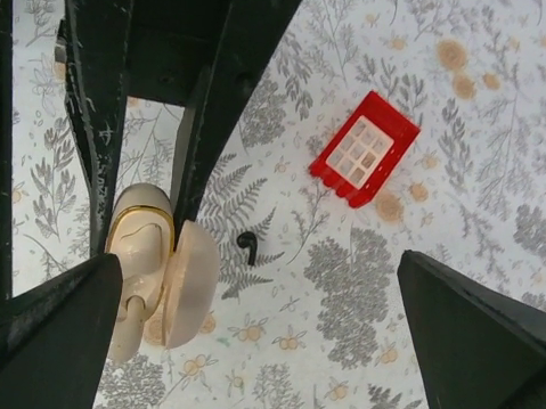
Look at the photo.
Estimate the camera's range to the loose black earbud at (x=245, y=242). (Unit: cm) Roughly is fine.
45 cm.

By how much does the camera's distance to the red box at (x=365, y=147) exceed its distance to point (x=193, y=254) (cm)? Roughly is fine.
34 cm.

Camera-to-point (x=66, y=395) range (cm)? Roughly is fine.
11 cm.

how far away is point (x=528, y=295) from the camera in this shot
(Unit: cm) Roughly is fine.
51 cm.

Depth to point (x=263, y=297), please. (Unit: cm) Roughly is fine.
44 cm.

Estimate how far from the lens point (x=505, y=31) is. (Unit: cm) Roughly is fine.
59 cm.

